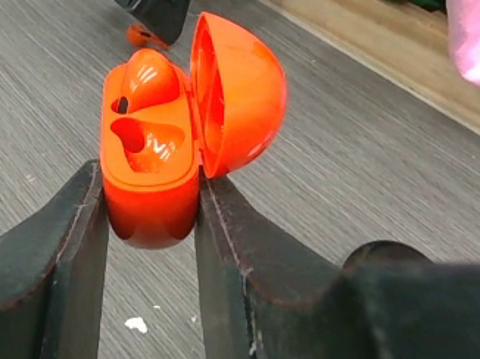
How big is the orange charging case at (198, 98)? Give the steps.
Actual size ≈ 4.5 cm
Endpoints: (106, 201), (254, 37)
Size in the image = √((254 − 106)² + (201 − 37)²) = 221 px
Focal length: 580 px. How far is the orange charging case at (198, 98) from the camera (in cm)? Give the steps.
Depth = focal length × actual size / size in the image = 580 × 4.5 / 221 = 11.8 cm
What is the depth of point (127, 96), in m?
0.134
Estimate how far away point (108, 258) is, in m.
0.296
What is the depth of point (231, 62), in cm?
11.4
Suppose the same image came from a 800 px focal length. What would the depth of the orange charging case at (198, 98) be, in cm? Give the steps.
Depth = focal length × actual size / size in the image = 800 × 4.5 / 221 = 16.3 cm
